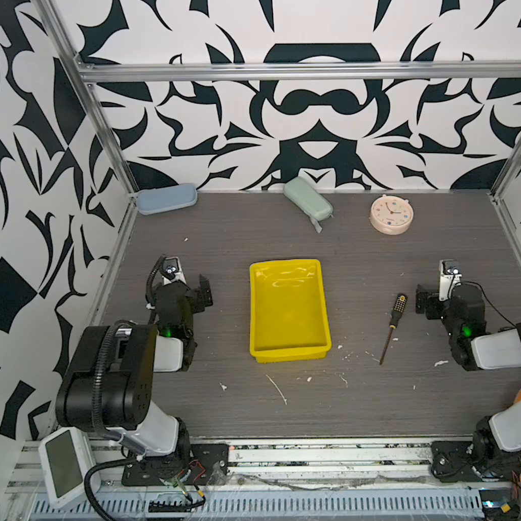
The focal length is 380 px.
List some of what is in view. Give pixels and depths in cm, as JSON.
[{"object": "green glasses case", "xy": [318, 210], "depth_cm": 115.4}, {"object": "pink round clock", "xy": [390, 215], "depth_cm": 114.3}]
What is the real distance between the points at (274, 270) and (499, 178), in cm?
78.8
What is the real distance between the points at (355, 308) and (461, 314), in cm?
28.3
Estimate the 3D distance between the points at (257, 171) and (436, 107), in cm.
55.8
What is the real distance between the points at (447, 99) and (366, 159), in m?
0.281
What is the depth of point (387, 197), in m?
1.182
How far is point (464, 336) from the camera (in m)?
0.755
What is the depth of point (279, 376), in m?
0.867
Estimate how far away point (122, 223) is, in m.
1.225
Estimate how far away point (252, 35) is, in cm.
91.0
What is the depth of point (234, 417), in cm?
81.9
